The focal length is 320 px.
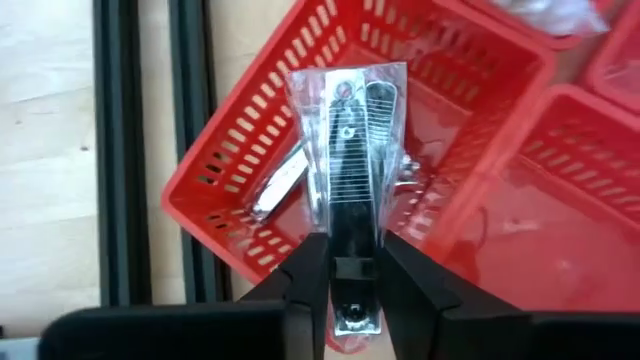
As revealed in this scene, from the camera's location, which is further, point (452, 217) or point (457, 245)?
point (457, 245)

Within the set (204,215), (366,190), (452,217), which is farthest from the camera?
(204,215)

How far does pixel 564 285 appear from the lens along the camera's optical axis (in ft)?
0.562

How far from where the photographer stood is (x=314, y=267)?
7.5 cm

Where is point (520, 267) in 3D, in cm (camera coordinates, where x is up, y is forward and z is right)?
(-4.6, 17.6, 10.9)

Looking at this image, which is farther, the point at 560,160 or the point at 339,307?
the point at 560,160

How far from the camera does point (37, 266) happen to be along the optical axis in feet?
0.742

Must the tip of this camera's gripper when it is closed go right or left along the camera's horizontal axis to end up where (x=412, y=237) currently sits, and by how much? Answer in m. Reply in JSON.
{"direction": "right", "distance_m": 0.033}

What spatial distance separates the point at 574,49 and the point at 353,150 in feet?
0.369

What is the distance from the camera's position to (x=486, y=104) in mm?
170

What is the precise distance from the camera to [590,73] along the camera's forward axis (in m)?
0.128

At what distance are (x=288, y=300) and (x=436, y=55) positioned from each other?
155 millimetres

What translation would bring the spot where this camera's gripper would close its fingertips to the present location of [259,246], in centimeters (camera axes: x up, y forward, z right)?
(-1.3, 5.7, -4.3)

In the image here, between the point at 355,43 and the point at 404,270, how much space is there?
16.4 centimetres

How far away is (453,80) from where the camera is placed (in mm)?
176

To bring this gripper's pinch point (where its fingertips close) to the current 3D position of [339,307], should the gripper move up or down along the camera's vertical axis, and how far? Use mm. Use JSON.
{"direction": "down", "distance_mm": 18}

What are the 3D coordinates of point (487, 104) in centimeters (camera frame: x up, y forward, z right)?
(4.1, 16.9, 8.7)

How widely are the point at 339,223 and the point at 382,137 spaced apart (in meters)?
0.028

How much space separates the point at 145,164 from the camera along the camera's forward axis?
22.0 centimetres

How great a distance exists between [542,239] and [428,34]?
0.413 ft

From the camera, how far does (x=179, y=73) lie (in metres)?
0.206

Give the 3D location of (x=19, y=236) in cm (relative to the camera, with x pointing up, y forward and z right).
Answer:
(-3.9, 23.3, -22.0)

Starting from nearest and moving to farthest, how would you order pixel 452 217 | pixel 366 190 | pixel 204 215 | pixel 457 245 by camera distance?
1. pixel 366 190
2. pixel 452 217
3. pixel 204 215
4. pixel 457 245

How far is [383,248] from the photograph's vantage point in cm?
9.1

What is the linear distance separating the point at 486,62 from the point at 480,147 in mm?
43

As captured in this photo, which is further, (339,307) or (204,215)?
(204,215)

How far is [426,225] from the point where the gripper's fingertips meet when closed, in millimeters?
51
